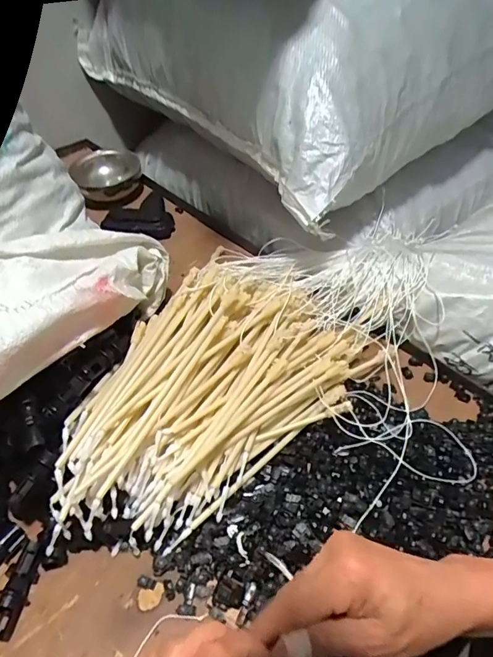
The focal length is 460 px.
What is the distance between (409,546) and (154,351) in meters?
0.29

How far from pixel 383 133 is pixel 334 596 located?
445 millimetres

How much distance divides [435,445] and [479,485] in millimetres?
49

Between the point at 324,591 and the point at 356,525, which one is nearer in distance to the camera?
the point at 324,591

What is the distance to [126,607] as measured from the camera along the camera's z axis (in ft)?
1.22

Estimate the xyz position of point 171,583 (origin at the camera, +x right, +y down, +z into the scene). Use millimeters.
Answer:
(-62, 210, 380)

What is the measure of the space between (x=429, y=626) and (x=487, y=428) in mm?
257

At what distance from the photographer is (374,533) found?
385 millimetres

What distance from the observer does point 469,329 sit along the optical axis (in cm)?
49.6

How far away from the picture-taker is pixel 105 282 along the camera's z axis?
0.44m

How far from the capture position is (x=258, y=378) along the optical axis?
17.97 inches

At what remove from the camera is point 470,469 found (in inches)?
16.82

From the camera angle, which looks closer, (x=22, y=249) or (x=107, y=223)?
(x=22, y=249)

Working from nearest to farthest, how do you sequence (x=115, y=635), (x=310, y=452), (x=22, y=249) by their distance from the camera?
(x=115, y=635)
(x=22, y=249)
(x=310, y=452)

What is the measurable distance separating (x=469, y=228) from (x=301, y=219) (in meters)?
0.27

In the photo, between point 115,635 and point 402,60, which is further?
point 402,60

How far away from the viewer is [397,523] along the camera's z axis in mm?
388

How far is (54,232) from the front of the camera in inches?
18.10

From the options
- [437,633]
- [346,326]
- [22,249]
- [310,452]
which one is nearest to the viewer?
[437,633]

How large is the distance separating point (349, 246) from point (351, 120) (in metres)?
0.17

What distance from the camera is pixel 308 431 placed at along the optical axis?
0.47 metres

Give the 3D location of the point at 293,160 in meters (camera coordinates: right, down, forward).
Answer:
(0.048, -0.172, 0.472)

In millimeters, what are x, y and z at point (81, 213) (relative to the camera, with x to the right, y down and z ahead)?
(-184, -128, 514)
